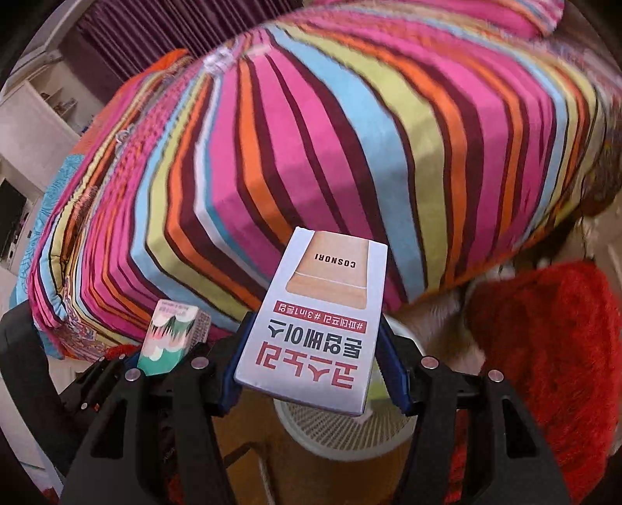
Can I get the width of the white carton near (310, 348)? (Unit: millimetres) 46
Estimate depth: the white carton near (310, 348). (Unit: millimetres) 80
